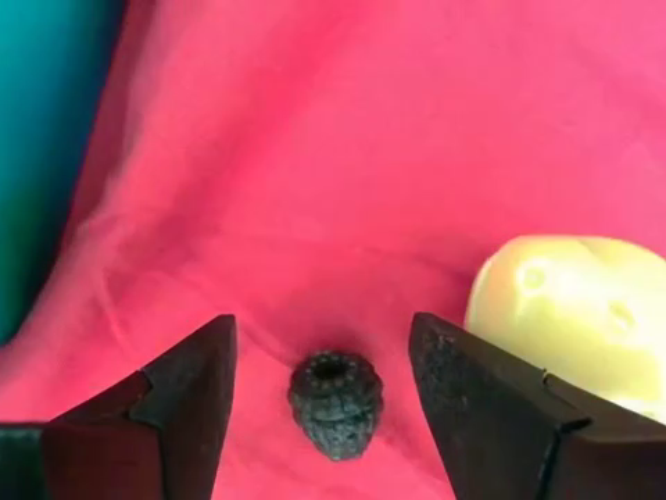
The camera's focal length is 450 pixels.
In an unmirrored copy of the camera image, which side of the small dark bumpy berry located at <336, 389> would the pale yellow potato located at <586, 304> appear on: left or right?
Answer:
right
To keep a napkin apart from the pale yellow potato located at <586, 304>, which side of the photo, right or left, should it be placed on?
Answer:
left
